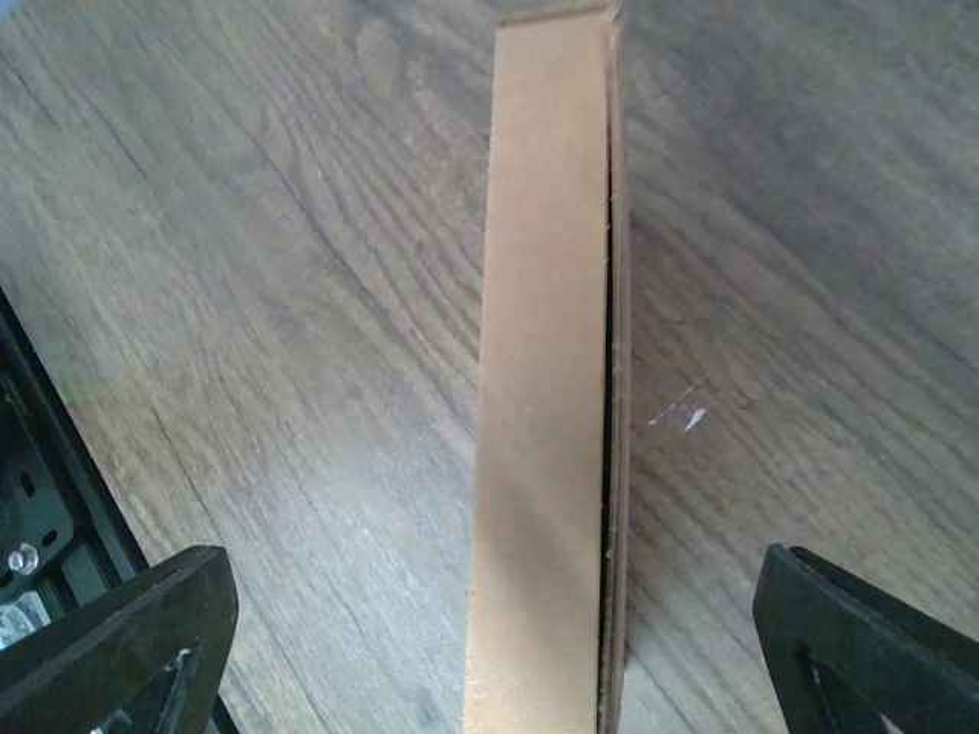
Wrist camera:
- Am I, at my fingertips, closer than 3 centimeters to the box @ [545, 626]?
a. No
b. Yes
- a.
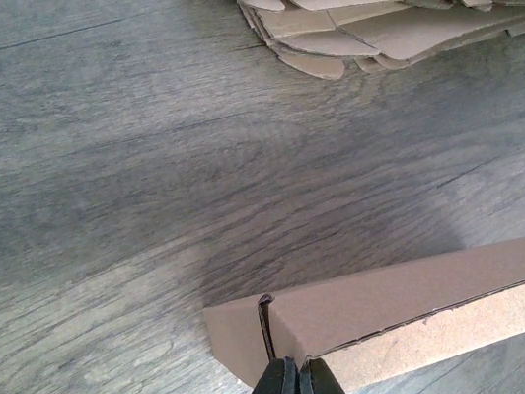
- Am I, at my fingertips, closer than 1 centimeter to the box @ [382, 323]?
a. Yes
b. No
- b.
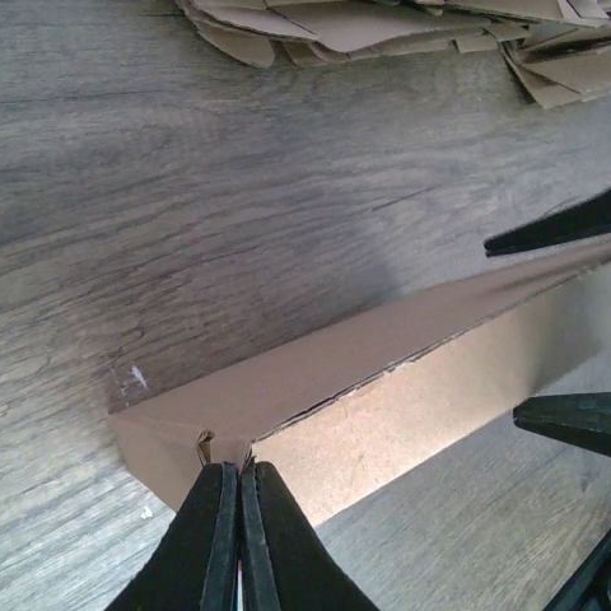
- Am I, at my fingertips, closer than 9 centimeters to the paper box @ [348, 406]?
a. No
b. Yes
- b.
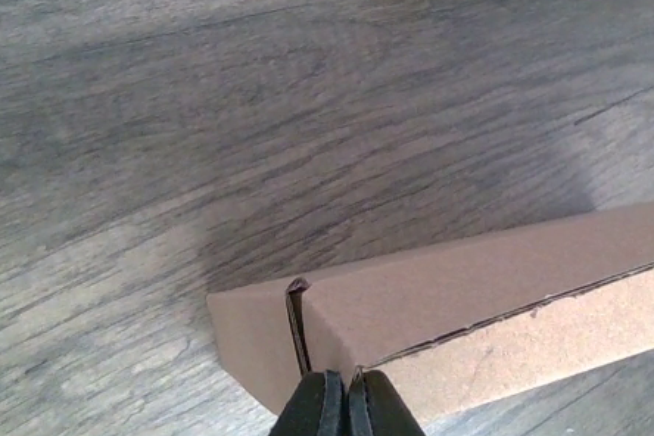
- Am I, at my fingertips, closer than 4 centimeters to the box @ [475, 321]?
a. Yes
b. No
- a.
